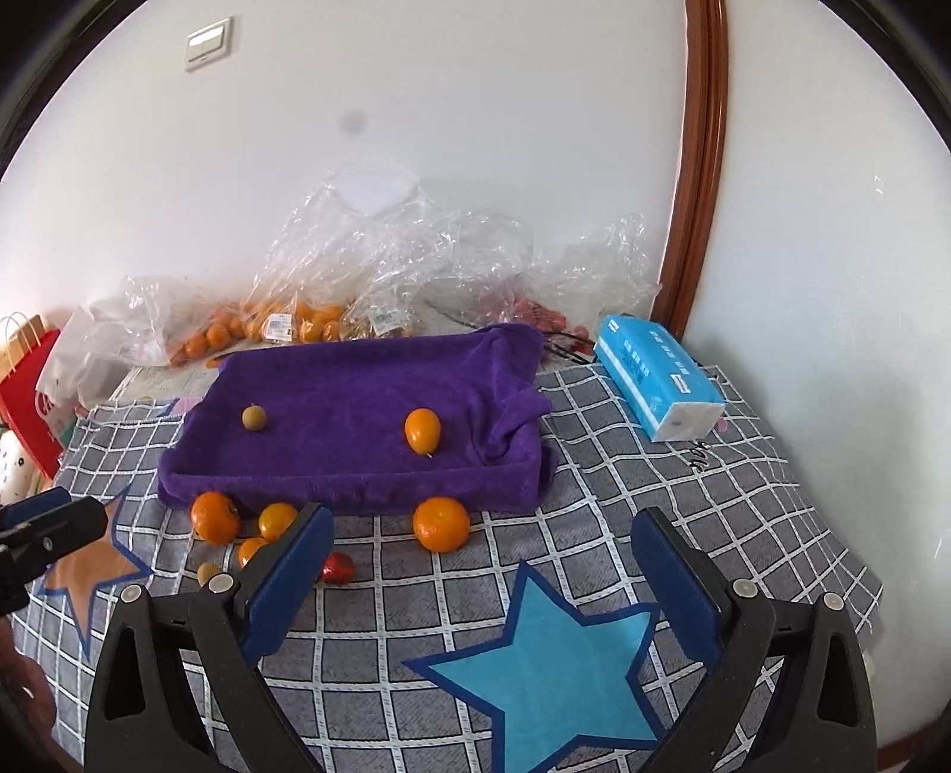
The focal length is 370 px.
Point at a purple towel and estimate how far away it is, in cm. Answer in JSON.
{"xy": [331, 444], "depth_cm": 31.8}
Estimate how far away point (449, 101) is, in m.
0.385
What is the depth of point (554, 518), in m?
0.272
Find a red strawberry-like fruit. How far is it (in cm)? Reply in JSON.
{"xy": [338, 570], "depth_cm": 21.3}
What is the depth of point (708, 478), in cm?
29.7
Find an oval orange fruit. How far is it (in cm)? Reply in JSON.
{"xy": [440, 521], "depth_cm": 24.1}
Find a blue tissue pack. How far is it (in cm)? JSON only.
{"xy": [671, 395], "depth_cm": 30.9}
